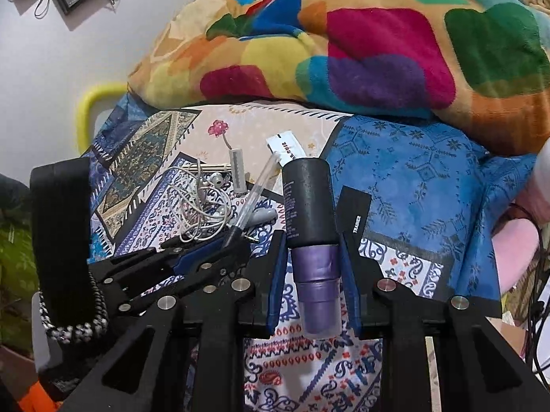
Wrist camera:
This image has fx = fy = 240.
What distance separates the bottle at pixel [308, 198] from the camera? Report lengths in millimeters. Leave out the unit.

114

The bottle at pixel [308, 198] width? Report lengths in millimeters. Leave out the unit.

23

